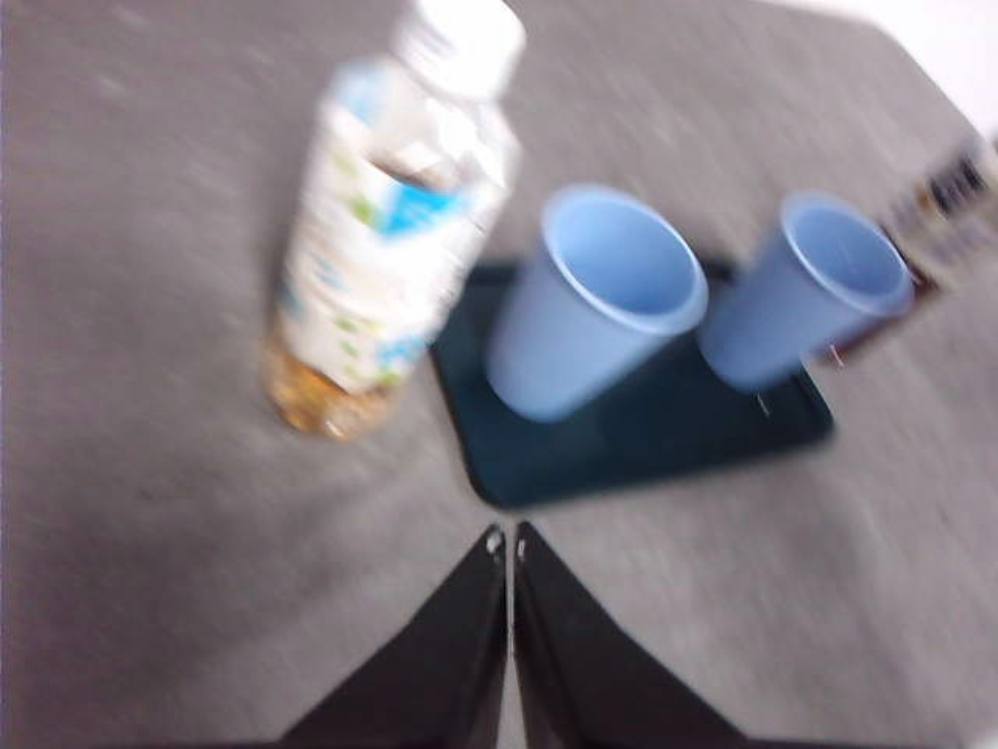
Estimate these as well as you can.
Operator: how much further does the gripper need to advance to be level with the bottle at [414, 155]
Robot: 121mm
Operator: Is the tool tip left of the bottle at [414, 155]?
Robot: no
